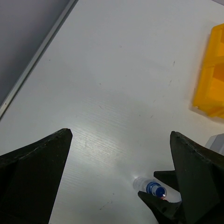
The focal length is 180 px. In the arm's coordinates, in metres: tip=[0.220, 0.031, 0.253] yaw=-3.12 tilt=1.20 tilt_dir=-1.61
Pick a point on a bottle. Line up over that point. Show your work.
Bottle: pixel (151, 187)
Going straight down, the gripper lands at: (106, 157)
Gap right in the picture ≈ 0.065 m
Gap up in the picture ≈ -0.051 m
Picture right, in the arm's axes = (cos(yaw), sin(yaw)) = (cos(-3.12), sin(-3.12)) = (-1.000, -0.022)
Picture up, in the arm's axes = (-sin(yaw), cos(yaw)) = (0.022, -1.000)
Move = gap right × picture right + gap up × picture up = 0.065 × (-1.000, -0.022) + (-0.051) × (0.022, -1.000) = (-0.066, 0.050) m
Goal = tip + move = (0.220, 0.031) + (-0.066, 0.050) = (0.154, 0.081) m
Length of the move = √((-0.066)² + 0.050²) = 0.083 m
Lined up already (within 0.02 m)? 0.083 ≥ 0.02, so no
